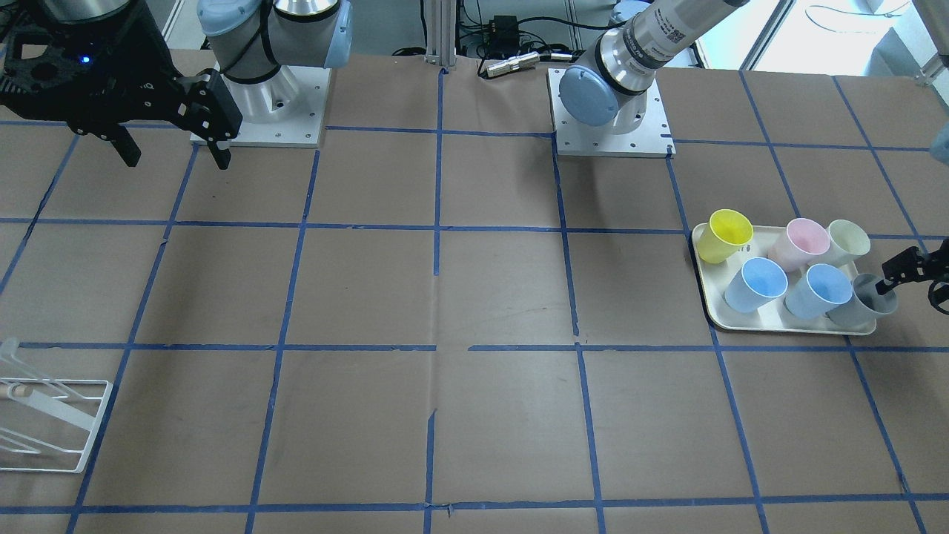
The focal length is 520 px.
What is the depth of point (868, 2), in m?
2.651
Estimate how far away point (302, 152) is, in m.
1.045
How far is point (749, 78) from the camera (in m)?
1.217
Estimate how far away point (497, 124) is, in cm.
110.6
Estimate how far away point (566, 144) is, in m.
1.080
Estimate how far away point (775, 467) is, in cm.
78.1
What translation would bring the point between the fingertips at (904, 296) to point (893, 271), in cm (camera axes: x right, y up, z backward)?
-6.3, 4.1, 5.6
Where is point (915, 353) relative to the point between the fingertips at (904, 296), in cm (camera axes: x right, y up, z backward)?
4.5, -10.0, -3.1
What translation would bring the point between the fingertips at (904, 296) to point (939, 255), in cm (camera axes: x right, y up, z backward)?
-2.5, 6.5, 9.4
